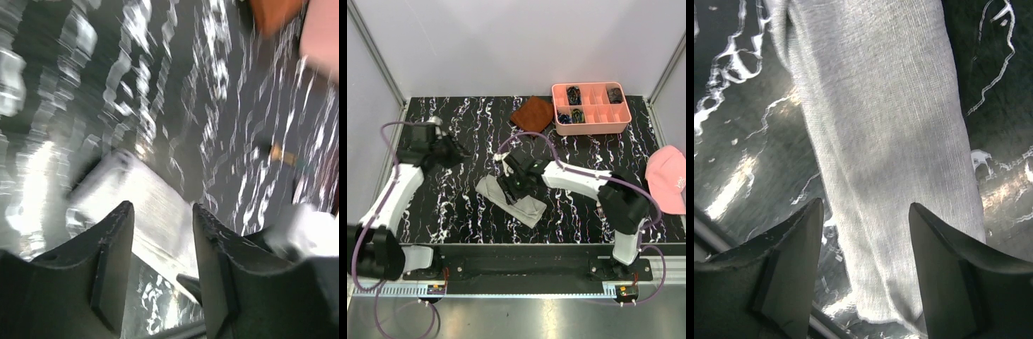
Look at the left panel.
How far away from the viewer does the napkin at x=143, y=202 sit, in millimetres? about 317 millimetres
Compared to point x=329, y=248, how much farther from the lens is the slim gold-ended utensil at x=282, y=151, in millimetres? about 286 millimetres
distance the napkin at x=143, y=202 and the slim gold-ended utensil at x=282, y=151
(in millimetres) about 299 millimetres
What is the true 3D distance from point x=85, y=138 to point x=128, y=238, in millimetres? about 184 millimetres
what depth is point x=128, y=238 at
(in millimetres) about 119 millimetres
In this photo, does point x=85, y=138 lie less than 390 millimetres from the point the shot was taken from? yes
how far between point x=142, y=11 and point x=329, y=248
(in millimetres) about 281 millimetres
